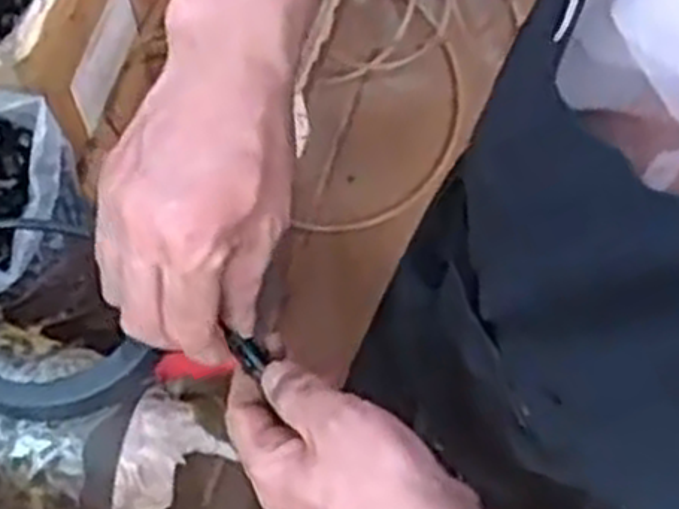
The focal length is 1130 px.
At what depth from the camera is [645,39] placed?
35.6 centimetres

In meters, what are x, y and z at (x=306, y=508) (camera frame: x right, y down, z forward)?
(-0.015, 0.118, 0.524)

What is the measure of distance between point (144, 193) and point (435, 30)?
1.256m

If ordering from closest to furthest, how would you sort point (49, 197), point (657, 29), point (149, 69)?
point (657, 29), point (49, 197), point (149, 69)

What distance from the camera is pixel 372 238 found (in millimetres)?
1551

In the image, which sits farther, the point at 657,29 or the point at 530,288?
the point at 530,288

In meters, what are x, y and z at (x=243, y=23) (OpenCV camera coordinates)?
(-0.042, -0.102, 0.501)

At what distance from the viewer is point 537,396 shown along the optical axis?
47.6 cm

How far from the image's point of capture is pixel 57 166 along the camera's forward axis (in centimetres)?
71.2

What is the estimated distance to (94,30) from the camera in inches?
31.09

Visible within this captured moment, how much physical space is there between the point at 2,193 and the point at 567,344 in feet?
1.492

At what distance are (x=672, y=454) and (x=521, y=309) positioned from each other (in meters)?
0.077

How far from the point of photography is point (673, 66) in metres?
0.352

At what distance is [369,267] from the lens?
152.1cm

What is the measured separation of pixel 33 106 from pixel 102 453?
0.239 metres

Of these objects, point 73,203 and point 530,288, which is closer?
point 530,288

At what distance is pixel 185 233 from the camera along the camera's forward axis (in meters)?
0.493

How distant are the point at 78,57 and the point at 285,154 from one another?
0.992ft

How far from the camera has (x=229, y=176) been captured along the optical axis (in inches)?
19.56

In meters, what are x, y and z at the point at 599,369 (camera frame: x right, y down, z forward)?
(0.093, 0.041, 0.414)

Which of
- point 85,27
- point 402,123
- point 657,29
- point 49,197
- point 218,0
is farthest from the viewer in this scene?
point 402,123

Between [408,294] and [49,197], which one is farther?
[408,294]

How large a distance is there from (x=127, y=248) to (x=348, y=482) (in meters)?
0.146
